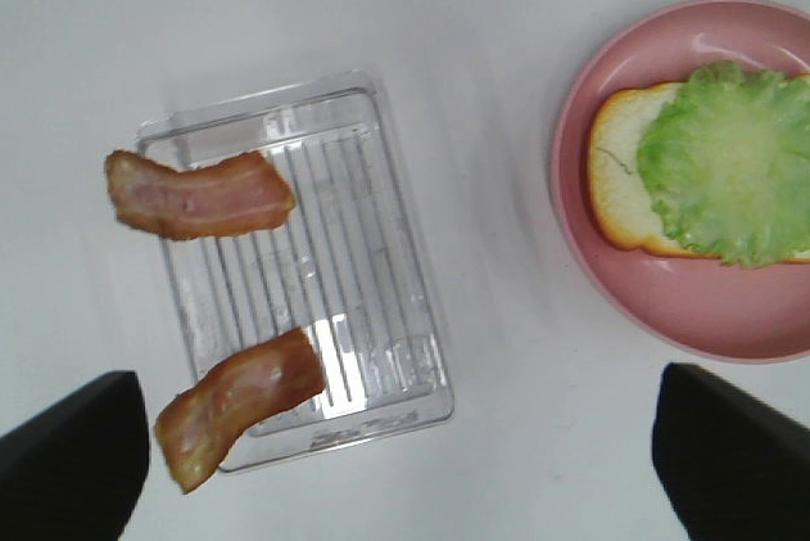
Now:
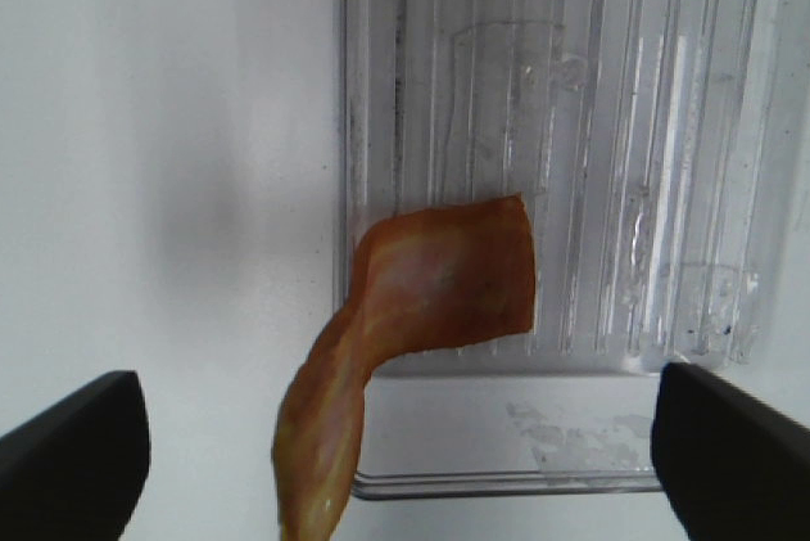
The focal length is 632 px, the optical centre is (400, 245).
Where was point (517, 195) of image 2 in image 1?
[299, 327]
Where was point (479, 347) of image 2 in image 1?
[304, 408]
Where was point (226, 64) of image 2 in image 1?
[154, 306]
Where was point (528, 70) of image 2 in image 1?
[287, 270]
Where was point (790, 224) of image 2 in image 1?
[439, 305]
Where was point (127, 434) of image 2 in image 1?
on the gripper
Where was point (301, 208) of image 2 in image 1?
[200, 361]
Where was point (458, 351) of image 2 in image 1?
[294, 412]
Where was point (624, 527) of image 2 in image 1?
[415, 493]
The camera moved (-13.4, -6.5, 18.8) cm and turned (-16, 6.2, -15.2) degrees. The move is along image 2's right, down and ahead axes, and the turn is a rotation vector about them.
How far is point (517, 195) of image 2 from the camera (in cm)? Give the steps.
Same point in image 1: (299, 327)
Lens distortion: small
Without the rotation = (299, 327) rotated by (16, -6.2, 15.2) degrees = (232, 111)
Disparity in x = 232 - 517 = -285 px
Pixels from centre = 232 - 400 = -168 px
Depth = (focal length * move right - pixels from centre * move ahead) / disparity = (632 * (-13.4) - (-168) * 18.8) / (-285) = (-8468.8 - (-3158.4)) / (-285) = -5310.4 / (-285) = 18.6 cm
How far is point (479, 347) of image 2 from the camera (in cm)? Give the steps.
Same point in image 1: (304, 408)
Lens distortion: small
Without the rotation = (304, 408) rotated by (16, -6.2, 15.2) degrees = (220, 192)
Disparity in x = 220 - 479 = -259 px
Pixels from centre = 220 - 400 = -180 px
Depth = (focal length * move right - pixels from centre * move ahead) / disparity = (632 * (-13.4) - (-180) * 18.8) / (-259) = (-8468.8 - (-3384)) / (-259) = -5084.8 / (-259) = 19.6 cm
